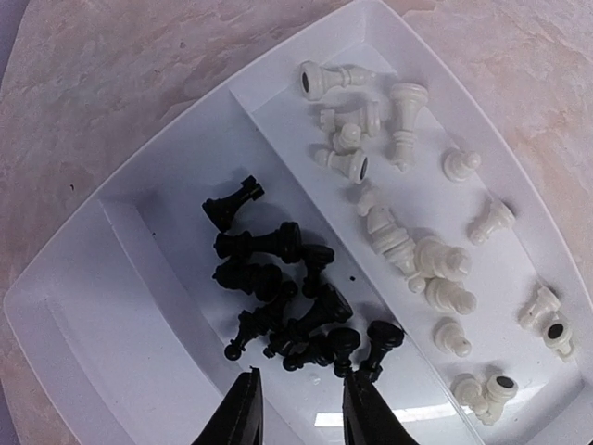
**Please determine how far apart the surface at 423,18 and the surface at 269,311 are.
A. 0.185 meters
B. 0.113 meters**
A

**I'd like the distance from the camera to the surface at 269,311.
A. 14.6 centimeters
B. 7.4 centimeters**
A

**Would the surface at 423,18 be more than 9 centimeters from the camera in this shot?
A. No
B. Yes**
B

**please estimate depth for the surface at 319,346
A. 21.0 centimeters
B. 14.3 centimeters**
B

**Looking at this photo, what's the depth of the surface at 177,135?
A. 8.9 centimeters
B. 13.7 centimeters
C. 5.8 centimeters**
B

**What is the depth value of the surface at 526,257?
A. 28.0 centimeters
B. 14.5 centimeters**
B

